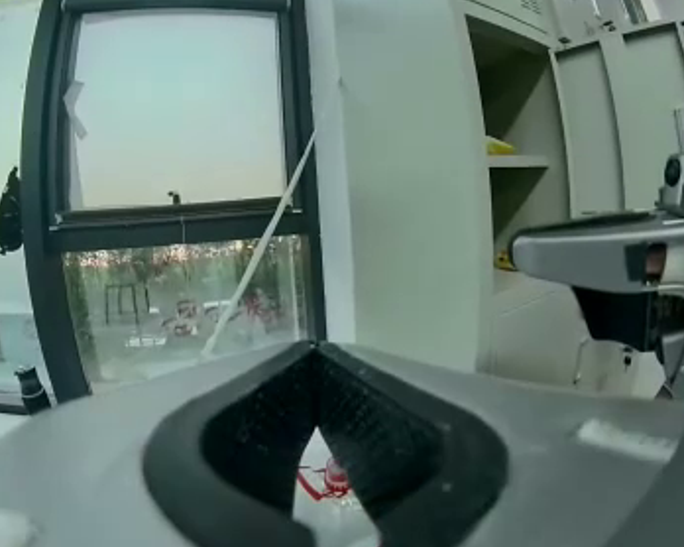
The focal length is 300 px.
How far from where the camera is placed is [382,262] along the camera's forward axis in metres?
0.640

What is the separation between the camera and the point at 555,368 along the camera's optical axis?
535 millimetres

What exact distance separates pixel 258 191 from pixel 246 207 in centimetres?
8.0

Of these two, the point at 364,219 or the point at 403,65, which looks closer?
the point at 403,65

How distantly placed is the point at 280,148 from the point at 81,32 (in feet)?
2.817

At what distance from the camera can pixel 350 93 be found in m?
0.623

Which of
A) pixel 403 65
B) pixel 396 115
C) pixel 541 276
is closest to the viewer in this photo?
pixel 541 276

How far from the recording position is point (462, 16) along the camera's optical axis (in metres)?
0.314

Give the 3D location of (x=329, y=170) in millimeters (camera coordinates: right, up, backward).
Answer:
(-35, 301, -835)

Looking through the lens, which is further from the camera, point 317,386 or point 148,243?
point 148,243

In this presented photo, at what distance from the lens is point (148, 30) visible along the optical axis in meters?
0.661

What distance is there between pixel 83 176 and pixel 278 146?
67.3cm

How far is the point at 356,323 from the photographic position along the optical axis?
820 mm

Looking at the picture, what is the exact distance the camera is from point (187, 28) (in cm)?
71.1

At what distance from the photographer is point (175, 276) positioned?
942 millimetres

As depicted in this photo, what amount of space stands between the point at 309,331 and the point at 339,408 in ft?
3.363

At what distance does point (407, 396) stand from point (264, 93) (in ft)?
3.504

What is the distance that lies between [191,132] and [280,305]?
0.705 m

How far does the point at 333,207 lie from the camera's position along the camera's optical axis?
0.853 meters

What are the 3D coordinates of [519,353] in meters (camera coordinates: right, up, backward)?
(0.288, -0.140, -0.466)

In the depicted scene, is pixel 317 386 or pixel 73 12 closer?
pixel 317 386

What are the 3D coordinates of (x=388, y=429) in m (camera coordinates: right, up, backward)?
(0.013, -0.044, -0.082)

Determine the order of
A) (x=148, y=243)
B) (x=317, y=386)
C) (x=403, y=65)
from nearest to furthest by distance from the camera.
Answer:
(x=317, y=386) → (x=403, y=65) → (x=148, y=243)
